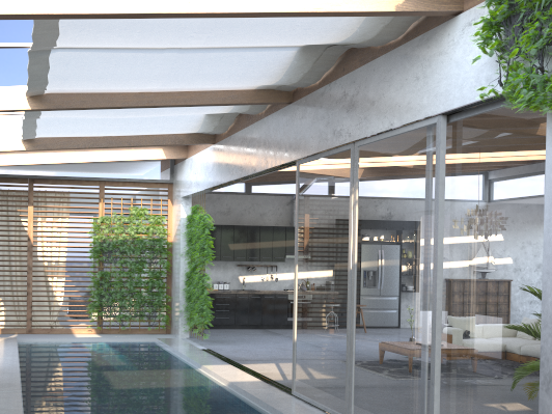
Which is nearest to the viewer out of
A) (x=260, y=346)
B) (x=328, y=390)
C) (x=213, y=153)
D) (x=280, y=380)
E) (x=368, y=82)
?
(x=368, y=82)

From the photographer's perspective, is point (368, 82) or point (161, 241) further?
point (161, 241)

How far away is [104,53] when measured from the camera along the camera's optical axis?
8733 mm

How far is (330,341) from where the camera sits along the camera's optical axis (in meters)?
9.49

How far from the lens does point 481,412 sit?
6652 millimetres

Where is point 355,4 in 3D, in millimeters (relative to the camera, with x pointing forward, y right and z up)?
(6814, 562, 1446)

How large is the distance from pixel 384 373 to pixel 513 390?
1.98 m

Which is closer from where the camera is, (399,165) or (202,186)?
(399,165)

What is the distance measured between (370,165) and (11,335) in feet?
36.1

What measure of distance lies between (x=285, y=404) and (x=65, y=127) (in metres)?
5.61

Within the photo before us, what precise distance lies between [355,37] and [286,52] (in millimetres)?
1266

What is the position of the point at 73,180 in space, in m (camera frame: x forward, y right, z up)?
(18.20, -4.05, 0.54)

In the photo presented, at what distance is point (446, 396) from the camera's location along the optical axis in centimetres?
718

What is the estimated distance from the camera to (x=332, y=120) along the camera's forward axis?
9646mm

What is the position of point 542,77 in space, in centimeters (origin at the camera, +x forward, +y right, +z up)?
(564, 156, 76)

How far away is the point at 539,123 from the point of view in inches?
242

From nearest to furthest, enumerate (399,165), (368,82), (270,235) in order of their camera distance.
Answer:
1. (399,165)
2. (368,82)
3. (270,235)

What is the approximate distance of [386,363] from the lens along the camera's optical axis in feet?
26.6

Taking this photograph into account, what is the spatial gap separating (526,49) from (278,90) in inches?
212

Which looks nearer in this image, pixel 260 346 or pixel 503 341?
pixel 503 341

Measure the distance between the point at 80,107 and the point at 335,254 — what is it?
338 centimetres

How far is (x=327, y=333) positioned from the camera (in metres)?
9.60

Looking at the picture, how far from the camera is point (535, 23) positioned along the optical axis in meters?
5.69
